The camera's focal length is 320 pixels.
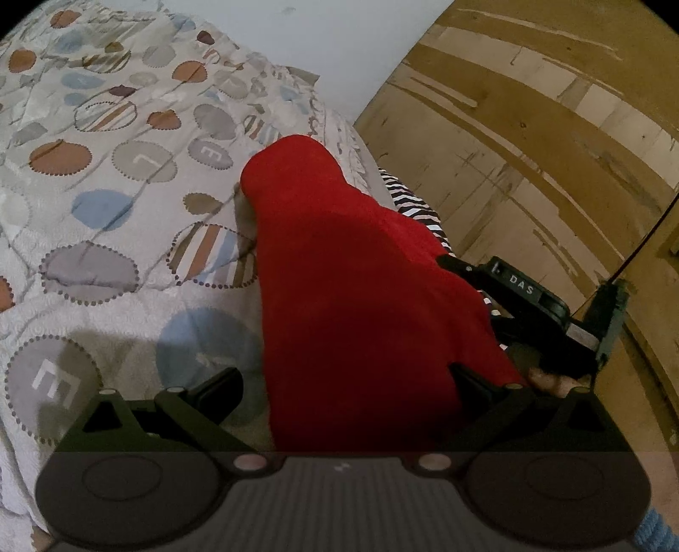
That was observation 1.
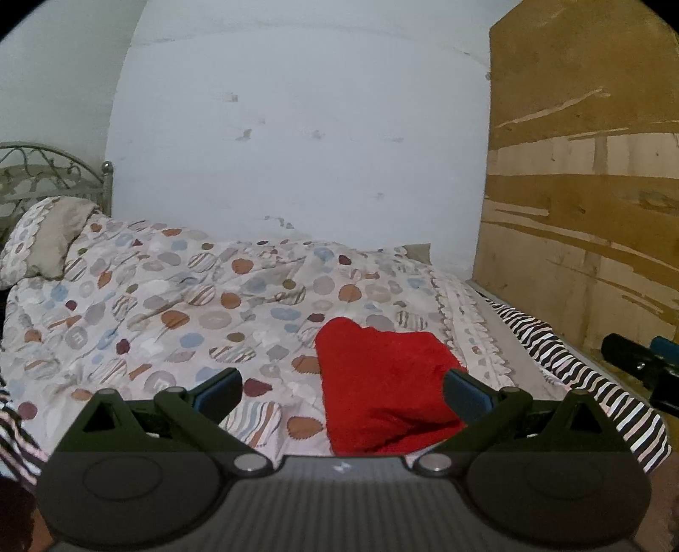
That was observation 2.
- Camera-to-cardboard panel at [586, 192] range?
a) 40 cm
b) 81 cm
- b
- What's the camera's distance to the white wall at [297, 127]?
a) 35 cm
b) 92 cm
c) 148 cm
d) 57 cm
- c
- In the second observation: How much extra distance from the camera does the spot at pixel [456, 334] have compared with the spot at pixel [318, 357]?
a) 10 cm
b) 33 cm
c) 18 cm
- c
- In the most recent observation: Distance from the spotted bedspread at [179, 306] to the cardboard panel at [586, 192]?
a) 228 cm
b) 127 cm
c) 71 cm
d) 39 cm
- b
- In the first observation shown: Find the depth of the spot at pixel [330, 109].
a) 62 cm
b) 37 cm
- a
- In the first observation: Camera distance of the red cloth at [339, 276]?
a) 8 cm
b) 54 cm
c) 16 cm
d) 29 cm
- c
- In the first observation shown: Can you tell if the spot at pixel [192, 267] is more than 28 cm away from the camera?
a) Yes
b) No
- b
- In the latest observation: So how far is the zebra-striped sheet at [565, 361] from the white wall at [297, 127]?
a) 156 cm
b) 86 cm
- a
